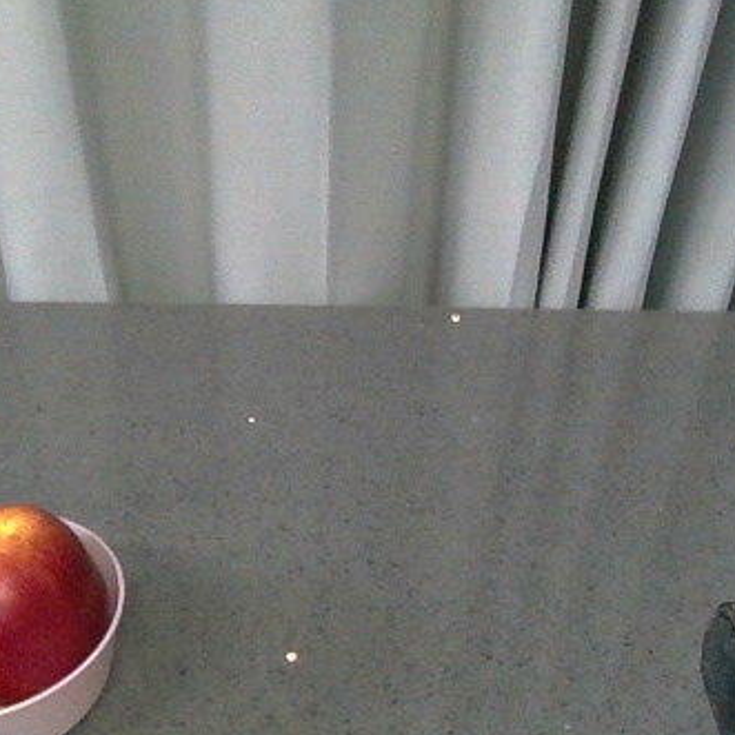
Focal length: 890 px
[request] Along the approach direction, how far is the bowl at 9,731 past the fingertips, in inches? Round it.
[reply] 6 inches
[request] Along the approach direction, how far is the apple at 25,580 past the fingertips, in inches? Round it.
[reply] 8 inches
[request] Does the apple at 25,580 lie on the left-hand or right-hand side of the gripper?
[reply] left
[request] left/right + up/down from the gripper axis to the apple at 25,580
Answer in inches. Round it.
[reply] left 4 inches; down 6 inches
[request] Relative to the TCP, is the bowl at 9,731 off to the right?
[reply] no
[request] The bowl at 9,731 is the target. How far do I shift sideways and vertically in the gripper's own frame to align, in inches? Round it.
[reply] left 4 inches; down 8 inches
